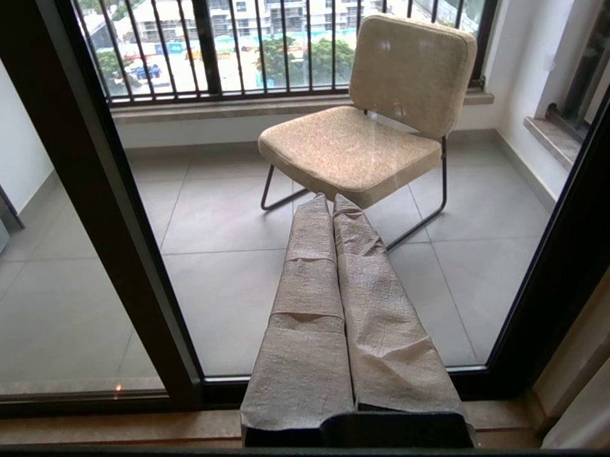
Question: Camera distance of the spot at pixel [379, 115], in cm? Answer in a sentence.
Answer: In this image, the depth of the spot at pixel [379, 115] is roughly 173.6 centimetres.

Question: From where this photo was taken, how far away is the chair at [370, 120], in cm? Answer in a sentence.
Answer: Relative to the camera, the chair at [370, 120] sits at a depth of 172.8 centimetres.

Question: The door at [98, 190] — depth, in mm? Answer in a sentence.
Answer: Along the camera's viewing axis, the door at [98, 190] is 713 millimetres out.

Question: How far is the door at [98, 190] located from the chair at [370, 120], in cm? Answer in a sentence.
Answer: The vector from the door at [98, 190] to the chair at [370, 120] has a length of 125.0 centimetres.

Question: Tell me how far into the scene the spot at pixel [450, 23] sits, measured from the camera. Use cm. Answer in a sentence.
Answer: The distance from the camera to the spot at pixel [450, 23] is 201.2 centimetres.

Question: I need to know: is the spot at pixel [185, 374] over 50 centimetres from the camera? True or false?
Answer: True

